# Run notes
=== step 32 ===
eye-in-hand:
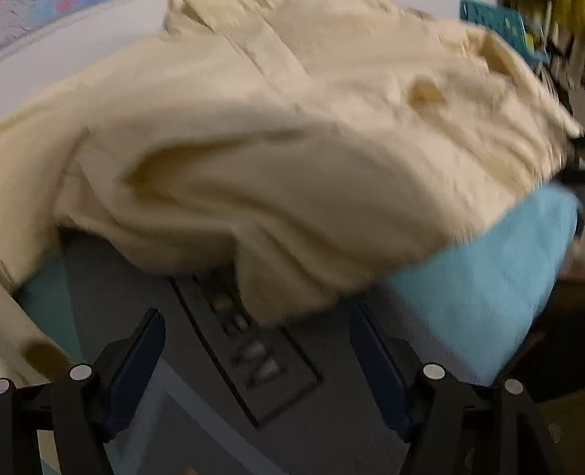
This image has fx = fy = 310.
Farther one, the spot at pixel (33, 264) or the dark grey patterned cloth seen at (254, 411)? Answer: the spot at pixel (33, 264)
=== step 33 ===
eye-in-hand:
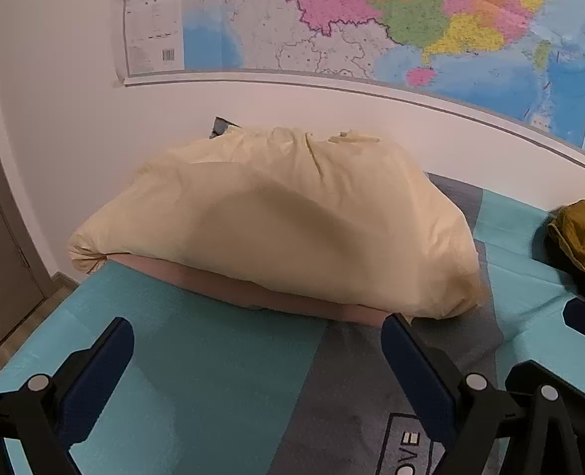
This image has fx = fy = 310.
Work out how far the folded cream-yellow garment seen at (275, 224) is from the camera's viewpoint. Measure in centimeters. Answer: 24.8 cm
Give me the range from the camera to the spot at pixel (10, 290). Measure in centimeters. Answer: 84.0 cm
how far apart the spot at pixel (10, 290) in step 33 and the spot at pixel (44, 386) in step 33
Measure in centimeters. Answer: 134.6 cm
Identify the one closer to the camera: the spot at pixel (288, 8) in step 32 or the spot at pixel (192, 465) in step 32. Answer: the spot at pixel (192, 465) in step 32
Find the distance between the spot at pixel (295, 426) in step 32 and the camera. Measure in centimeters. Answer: 14.8 cm
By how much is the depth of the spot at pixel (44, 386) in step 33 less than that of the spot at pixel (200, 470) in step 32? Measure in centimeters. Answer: 8.3 cm
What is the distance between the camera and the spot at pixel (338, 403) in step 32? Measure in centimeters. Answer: 15.6 cm
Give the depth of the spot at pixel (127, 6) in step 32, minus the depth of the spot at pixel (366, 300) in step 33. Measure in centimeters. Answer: 7.8 cm
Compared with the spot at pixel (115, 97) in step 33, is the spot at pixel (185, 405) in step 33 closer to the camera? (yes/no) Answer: yes
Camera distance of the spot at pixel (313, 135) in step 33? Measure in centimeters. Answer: 42.5 cm
